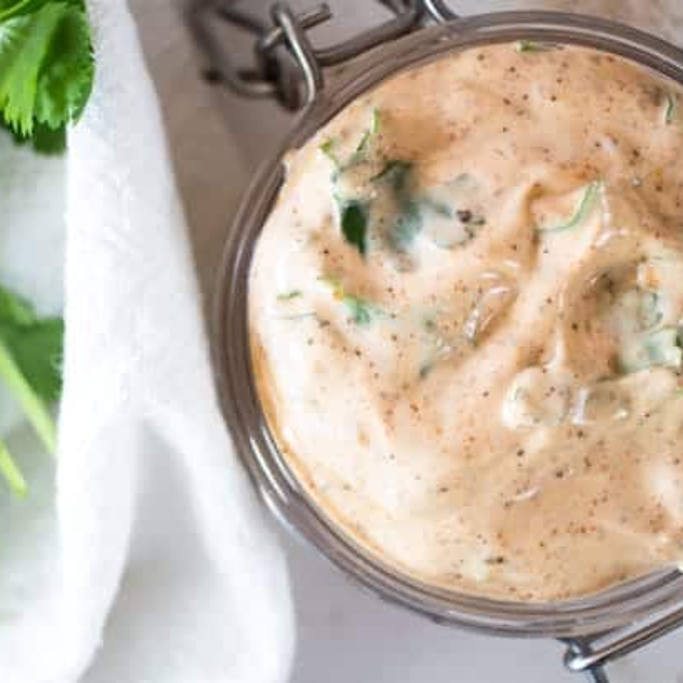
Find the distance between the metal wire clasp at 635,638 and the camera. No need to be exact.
Looks like 12 inches.
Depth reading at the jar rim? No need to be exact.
Close to 12 inches.
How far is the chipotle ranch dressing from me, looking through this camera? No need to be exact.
Maybe 11 inches.
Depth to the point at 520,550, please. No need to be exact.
Looks like 12 inches.
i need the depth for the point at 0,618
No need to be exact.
Looks like 13 inches.
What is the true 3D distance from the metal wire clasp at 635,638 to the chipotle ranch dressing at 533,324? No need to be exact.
approx 2 inches
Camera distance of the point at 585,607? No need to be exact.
About 12 inches from the camera.
